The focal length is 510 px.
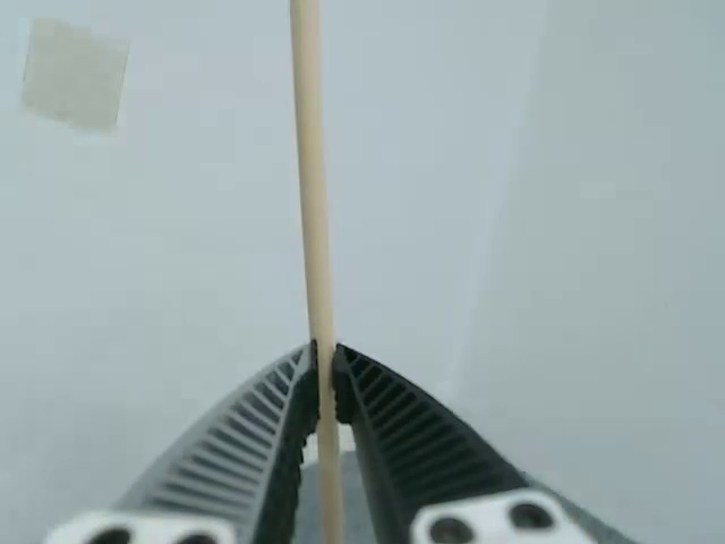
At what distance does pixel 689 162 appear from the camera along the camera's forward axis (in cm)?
53.8

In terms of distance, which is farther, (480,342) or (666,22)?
(480,342)

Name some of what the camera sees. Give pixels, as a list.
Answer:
- wooden chopstick [308,171]

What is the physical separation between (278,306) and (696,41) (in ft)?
1.662

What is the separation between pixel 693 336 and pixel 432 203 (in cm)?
31.7

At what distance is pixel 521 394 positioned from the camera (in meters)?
0.691

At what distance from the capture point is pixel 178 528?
7.1 cm

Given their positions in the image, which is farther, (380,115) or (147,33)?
(380,115)

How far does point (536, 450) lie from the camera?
67.9 centimetres

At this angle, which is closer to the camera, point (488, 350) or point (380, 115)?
point (380, 115)

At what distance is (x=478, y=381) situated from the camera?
0.738 m

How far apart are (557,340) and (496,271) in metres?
0.122

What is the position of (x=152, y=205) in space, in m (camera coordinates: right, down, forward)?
(-0.166, -0.054, 0.409)

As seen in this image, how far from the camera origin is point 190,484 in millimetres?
83

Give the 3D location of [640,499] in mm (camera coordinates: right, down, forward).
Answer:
(321, 258, 587)

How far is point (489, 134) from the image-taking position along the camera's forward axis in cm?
65.6

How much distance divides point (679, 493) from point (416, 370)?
0.331 meters

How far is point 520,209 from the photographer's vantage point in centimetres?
67.7
